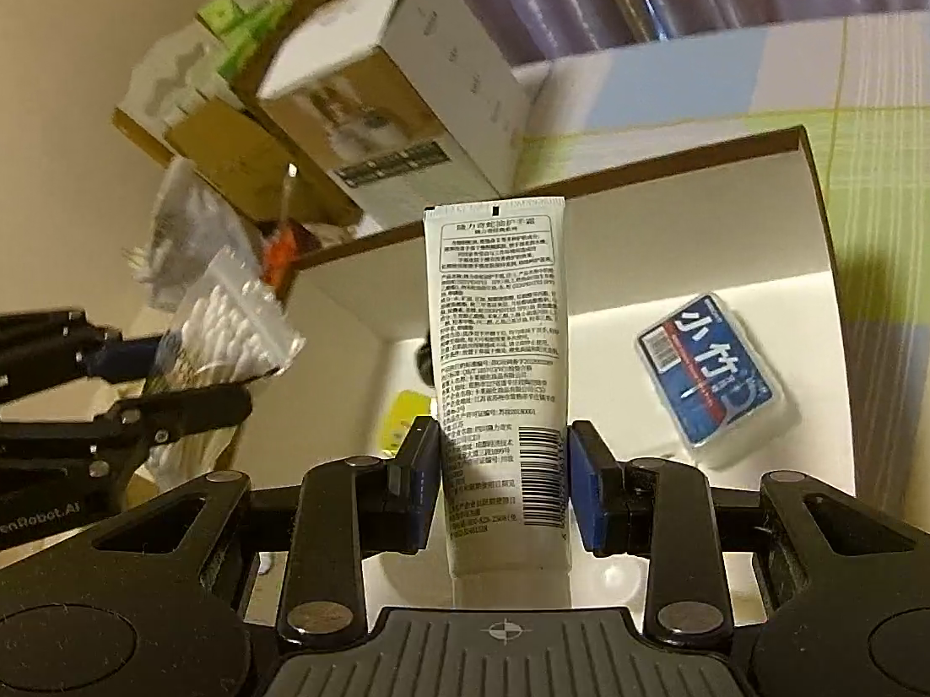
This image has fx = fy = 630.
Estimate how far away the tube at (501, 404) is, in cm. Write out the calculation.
Physical size ≈ 2.8 cm
Edges: (438, 406), (566, 402)
Size in pixels = √((566 - 438)² + (406 - 402)²) = 128 px
Depth = focal length × physical size / size in pixels = 630 × 2.8 / 128 = 13.8 cm
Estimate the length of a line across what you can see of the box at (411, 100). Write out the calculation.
Physical size ≈ 18.2 cm
Edges: (319, 166), (493, 43)
Size in pixels = √((493 - 319)² + (166 - 43)²) = 213 px
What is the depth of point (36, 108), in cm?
123.6
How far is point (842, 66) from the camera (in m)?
0.413
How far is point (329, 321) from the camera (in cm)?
44.6
